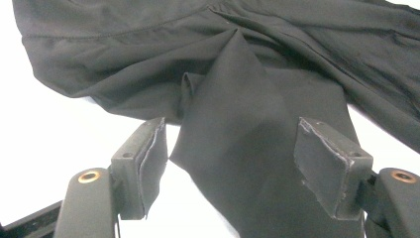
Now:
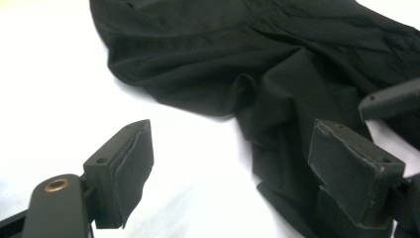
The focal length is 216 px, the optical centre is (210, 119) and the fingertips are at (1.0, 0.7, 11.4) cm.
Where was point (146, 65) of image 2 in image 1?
[87, 70]
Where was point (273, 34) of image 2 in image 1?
[239, 19]
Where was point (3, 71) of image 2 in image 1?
out of view
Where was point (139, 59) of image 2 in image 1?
[77, 64]
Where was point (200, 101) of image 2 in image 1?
[154, 106]
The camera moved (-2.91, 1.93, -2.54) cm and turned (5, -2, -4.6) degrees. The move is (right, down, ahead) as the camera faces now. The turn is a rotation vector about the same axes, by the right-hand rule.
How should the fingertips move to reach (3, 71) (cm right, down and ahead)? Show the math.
Match in image 1: out of view, so can't triangulate
Estimated depth ≈ 18.1 cm
Right of the camera ≈ -17.5 cm
Down from the camera ≈ -4.0 cm
Offset = (right, down, depth) - fingertips = (-17.5, -4.0, 18.1) - (1.0, 0.7, 11.4) = (-18.5, -4.7, 6.7) cm
Would closing now pinch that exact spot? no
